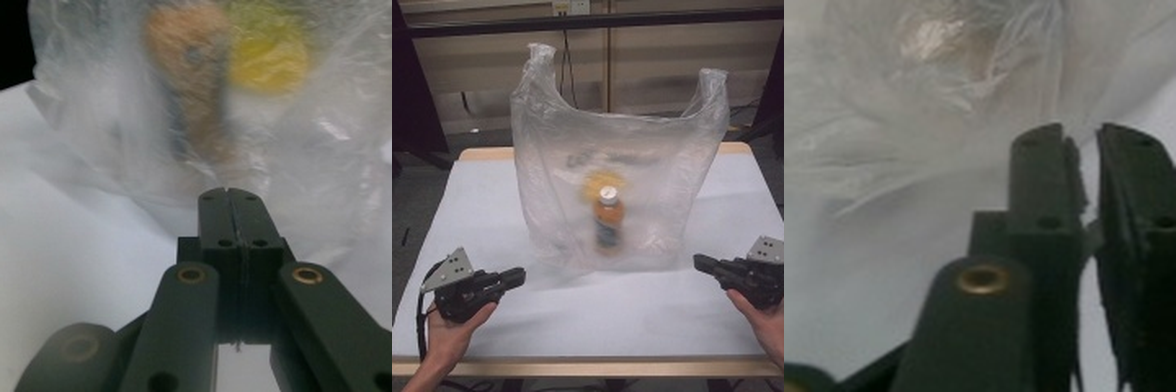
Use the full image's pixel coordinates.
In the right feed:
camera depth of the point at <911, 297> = 24.3 cm
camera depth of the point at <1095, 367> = 21.6 cm
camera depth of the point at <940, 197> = 28.1 cm
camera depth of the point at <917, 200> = 28.0 cm
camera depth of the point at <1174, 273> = 7.7 cm
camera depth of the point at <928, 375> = 5.6 cm
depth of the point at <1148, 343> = 7.9 cm
